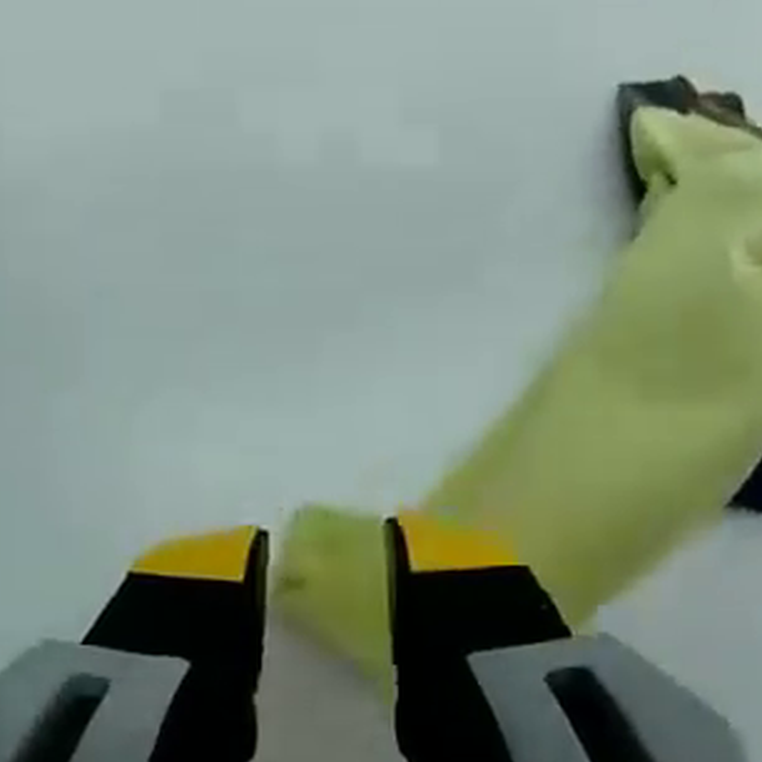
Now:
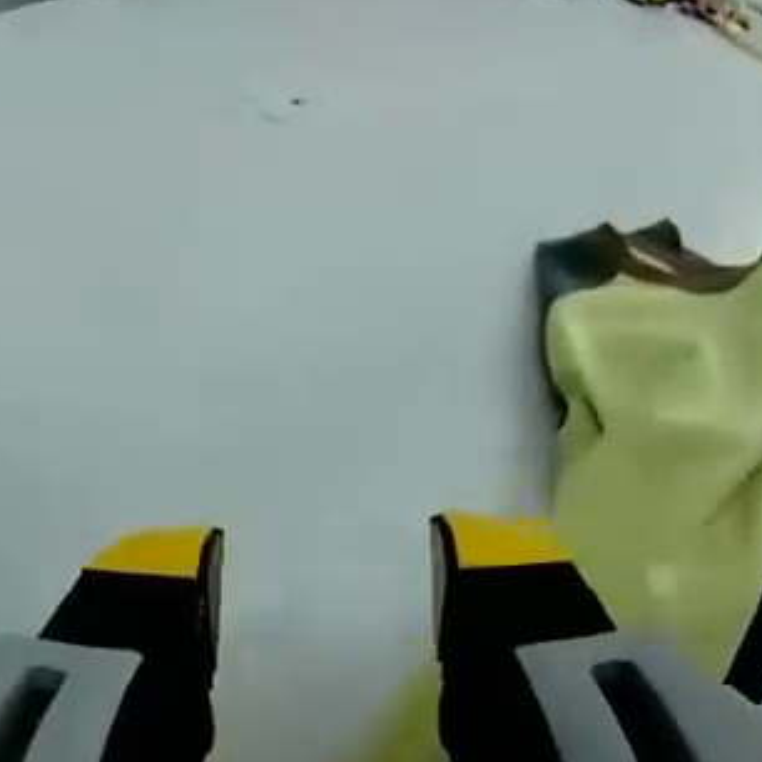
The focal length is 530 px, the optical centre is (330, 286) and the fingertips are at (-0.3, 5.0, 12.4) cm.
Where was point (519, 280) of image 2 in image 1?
[603, 110]
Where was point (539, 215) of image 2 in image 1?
[622, 68]
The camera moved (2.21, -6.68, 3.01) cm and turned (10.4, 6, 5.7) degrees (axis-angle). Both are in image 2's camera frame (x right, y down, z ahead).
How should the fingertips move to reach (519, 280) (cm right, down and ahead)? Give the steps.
Same point in image 1: (603, 110)
Lens distortion: too large to triangulate
Depth by eye: about 27.8 cm
Right of the camera: about 10.4 cm
Down from the camera: about -0.3 cm
From the fingertips = (right, down, depth) - fingertips = (10.4, -0.3, 27.8) - (-0.3, 5.0, 12.4) = (10.7, -5.3, 15.4) cm
If I closed now, would that point be between the fingertips? no
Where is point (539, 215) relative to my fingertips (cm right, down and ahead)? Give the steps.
Same point in image 1: (622, 68)
Lens distortion: too large to triangulate
Depth by eye: about 32.3 cm
Right of the camera: about 13.6 cm
Down from the camera: about -4.6 cm
From the fingertips = (right, down, depth) - fingertips = (13.6, -4.6, 32.3) - (-0.3, 5.0, 12.4) = (13.9, -9.6, 19.9) cm
If I closed now, would that point be between the fingertips? no
